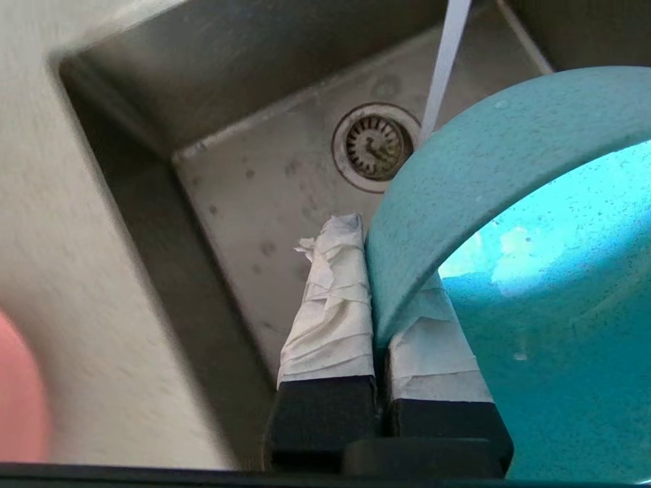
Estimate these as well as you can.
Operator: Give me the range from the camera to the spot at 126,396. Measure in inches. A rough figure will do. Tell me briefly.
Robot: The spot at 126,396 lies at roughly 11 in from the camera.
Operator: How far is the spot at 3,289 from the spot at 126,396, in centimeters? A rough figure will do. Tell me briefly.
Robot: Measured point to point, the spot at 3,289 and the spot at 126,396 are 11 cm apart.
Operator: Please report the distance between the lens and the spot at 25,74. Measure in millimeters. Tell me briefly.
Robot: Seen from the camera, the spot at 25,74 lies at a depth of 333 mm.
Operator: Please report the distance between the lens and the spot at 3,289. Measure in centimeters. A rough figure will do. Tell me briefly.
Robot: In this image, the depth of the spot at 3,289 is roughly 30 cm.
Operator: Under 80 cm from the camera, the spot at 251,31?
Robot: Yes
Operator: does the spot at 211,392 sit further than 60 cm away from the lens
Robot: No
